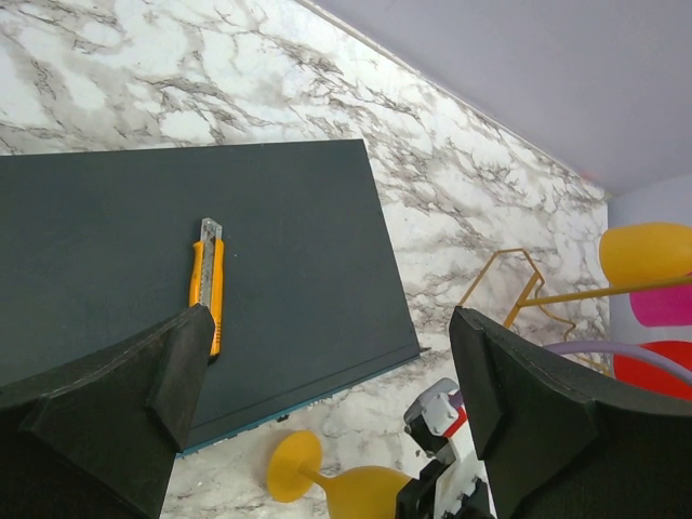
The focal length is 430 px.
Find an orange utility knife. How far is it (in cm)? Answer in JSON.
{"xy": [208, 270], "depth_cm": 40.5}
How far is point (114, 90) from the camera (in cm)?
44.7
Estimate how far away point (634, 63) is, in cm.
61.9
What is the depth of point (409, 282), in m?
0.603
